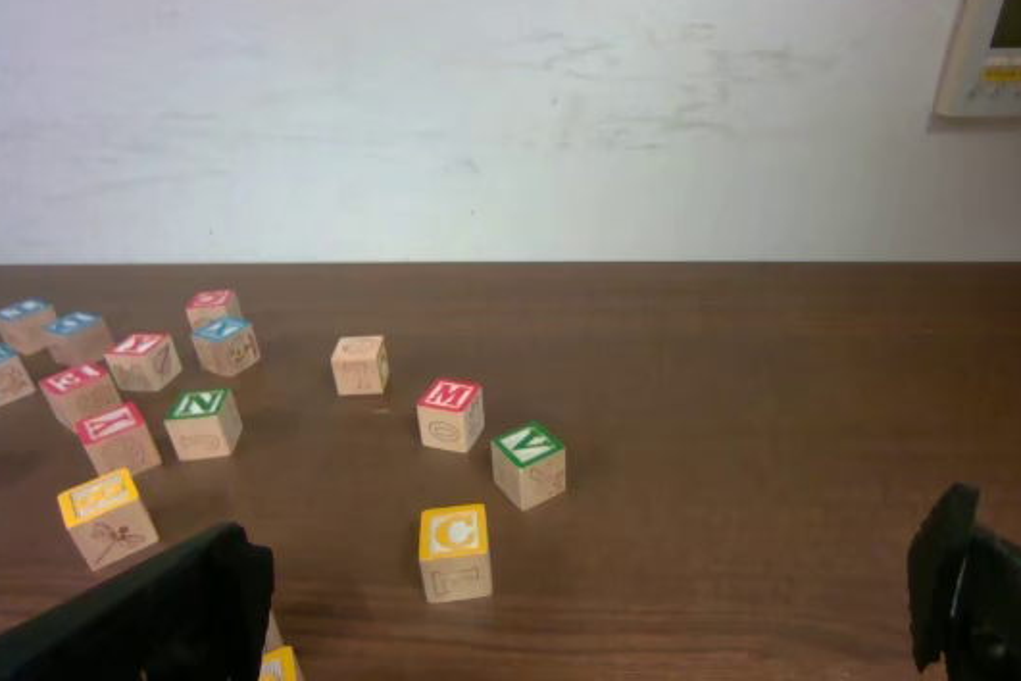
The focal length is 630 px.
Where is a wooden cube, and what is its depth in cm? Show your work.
Pixel: (108, 524)
Edges: (90, 482), (123, 556)
Span in pixels = sqrt((123 - 90)^2 + (556 - 482)^2) = 81 px
Physical span ≈ 4.0 cm
Distance from the camera = focal length * physical span / span in pixels = 630 * 4.0 / 81 = 31.1 cm
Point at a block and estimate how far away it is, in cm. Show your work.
Pixel: (454, 547)
Edges: (449, 509), (459, 599)
Span in pixels = sqrt((459 - 449)^2 + (599 - 509)^2) = 91 px
Physical span ≈ 4.1 cm
Distance from the camera = focal length * physical span / span in pixels = 630 * 4.1 / 91 = 28.4 cm
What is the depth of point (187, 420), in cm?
36.2
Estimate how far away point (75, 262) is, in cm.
63.5
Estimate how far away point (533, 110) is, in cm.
55.6
